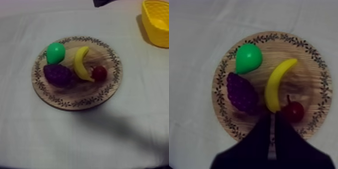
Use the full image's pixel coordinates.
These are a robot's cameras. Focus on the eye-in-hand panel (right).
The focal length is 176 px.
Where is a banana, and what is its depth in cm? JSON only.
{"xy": [276, 83], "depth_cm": 40.6}
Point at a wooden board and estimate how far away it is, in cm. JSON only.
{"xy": [319, 76], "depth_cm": 42.8}
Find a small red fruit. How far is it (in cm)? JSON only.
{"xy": [295, 112], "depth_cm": 38.7}
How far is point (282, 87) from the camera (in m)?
0.436
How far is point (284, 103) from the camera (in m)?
0.428
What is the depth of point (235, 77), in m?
0.416
